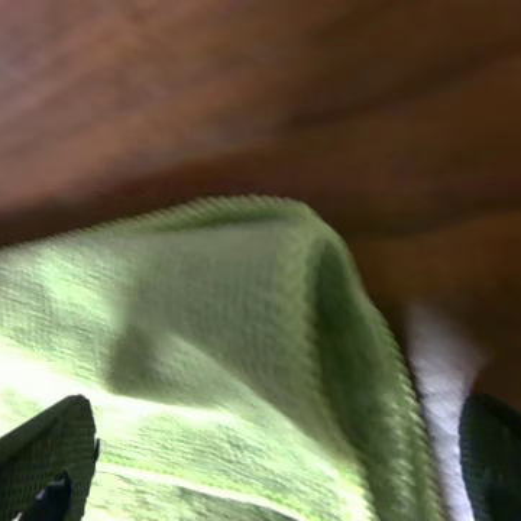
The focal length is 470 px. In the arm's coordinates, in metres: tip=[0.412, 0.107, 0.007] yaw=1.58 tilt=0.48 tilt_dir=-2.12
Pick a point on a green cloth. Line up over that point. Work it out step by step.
Green cloth: at (187, 311)
Where the gripper would land: (271, 430)
Offset right in the image ≈ -0.014 m
Offset up in the image ≈ 0.025 m
Image right, in the arm's axes = (cos(yaw), sin(yaw)) = (cos(1.58), sin(1.58)) = (-0.009, 1.000)
Image up, in the arm's axes = (-sin(yaw), cos(yaw)) = (-1.000, -0.009)
Move = offset right × image right + offset up × image up = -0.014 × (-0.009, 1.000) + 0.025 × (-1.000, -0.009) = (-0.025, -0.014) m
Target = tip + move = (0.412, 0.107) + (-0.025, -0.014) = (0.387, 0.093) m
Distance to move = √((-0.025)² + (-0.014)²) = 0.029 m
Lined up before the move (within 0.02 m)? 0.029 ≥ 0.02, so no
